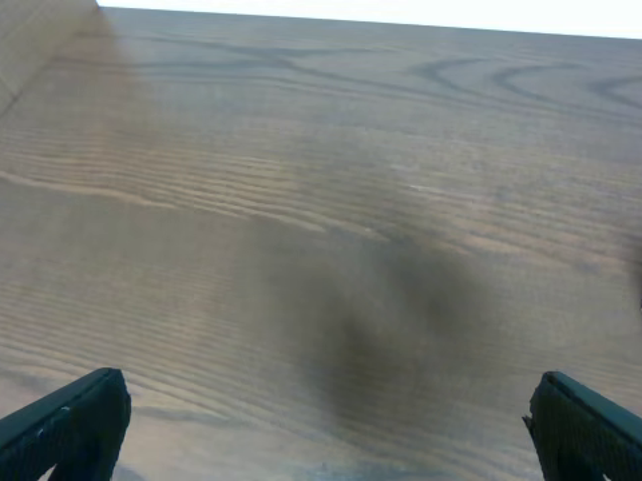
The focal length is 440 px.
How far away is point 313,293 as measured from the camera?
38.7 centimetres

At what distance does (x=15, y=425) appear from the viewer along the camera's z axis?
0.222 feet

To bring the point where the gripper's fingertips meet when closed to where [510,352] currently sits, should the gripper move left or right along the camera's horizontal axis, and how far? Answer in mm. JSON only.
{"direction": "right", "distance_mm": 151}

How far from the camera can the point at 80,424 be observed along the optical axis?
0.265 feet

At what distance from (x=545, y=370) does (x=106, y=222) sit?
432 mm

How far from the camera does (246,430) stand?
330mm

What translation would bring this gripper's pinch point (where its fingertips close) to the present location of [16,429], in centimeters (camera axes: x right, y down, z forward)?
(-4.7, -0.5, -2.8)

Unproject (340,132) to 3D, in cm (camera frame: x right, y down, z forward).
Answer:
(2.2, -12.2, 49.2)

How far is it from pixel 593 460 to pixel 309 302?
0.314 meters

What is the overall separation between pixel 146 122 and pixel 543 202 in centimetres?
45.9

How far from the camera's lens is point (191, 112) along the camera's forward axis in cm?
53.6

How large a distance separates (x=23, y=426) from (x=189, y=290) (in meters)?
0.342

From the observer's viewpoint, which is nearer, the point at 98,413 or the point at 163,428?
the point at 98,413

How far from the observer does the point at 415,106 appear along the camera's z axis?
504mm

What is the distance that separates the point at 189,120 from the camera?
527 mm

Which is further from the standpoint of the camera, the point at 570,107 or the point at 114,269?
the point at 570,107

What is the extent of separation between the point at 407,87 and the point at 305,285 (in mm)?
286

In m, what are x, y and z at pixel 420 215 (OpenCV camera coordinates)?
(0.097, -0.024, 0.421)

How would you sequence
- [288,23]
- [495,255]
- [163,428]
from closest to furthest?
1. [163,428]
2. [495,255]
3. [288,23]

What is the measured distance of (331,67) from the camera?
1.829 ft

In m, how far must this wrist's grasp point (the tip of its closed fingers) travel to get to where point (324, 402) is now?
0.257

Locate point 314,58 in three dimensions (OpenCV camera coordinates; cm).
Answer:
(-0.8, -24.0, 57.1)

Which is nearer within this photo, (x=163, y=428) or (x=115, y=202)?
(x=163, y=428)

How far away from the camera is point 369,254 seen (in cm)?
40.3

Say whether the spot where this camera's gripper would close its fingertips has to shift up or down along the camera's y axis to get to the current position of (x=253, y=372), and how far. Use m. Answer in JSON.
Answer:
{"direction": "down", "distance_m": 0.073}

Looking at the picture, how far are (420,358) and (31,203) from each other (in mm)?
440

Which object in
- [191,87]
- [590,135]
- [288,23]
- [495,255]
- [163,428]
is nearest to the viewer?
[163,428]
